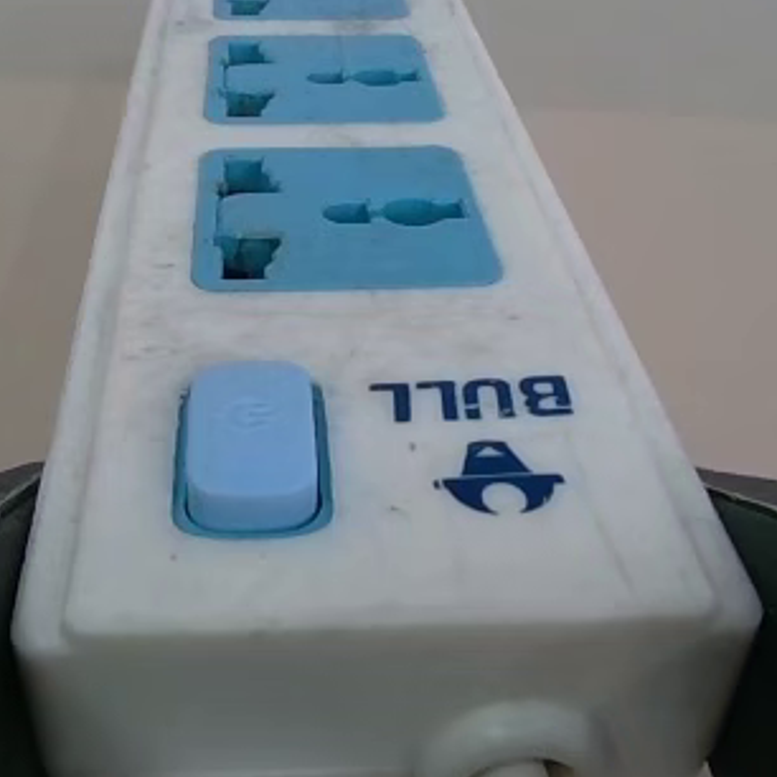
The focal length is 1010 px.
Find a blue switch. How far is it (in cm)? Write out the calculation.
Pixel: (247, 453)
Endpoints: (181, 448), (318, 448)
Size in the image = 318 - 181 = 137 px
Actual size ~ 1.1 cm
Distance = focal length * actual size / size in the image = 1010 * 1.1 / 137 = 8.1 cm
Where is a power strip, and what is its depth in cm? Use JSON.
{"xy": [377, 539], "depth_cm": 7.5}
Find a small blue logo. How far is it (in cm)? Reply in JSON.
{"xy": [488, 463], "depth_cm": 8.1}
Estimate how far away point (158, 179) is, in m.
0.12
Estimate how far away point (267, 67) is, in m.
0.14
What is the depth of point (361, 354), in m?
0.09
